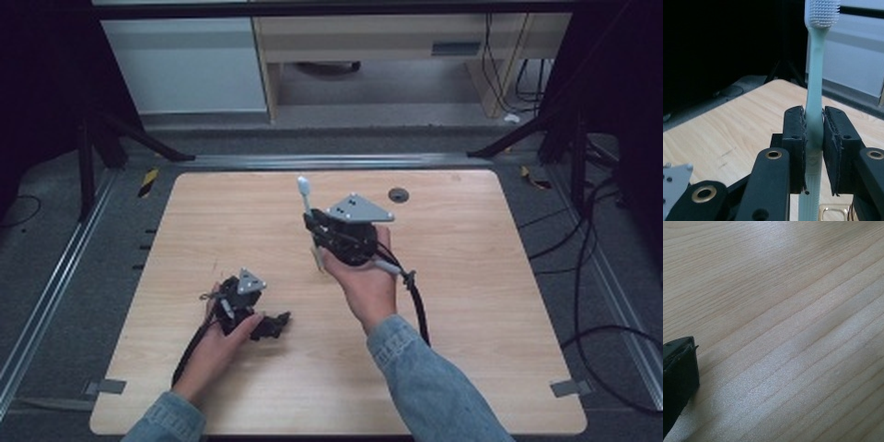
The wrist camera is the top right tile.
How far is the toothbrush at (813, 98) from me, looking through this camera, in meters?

0.101 m

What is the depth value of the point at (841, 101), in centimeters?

165.0 cm

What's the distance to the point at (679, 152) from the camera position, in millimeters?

391 mm

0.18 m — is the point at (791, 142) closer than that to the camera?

Yes

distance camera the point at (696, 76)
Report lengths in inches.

56.5 in

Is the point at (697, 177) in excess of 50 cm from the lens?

No

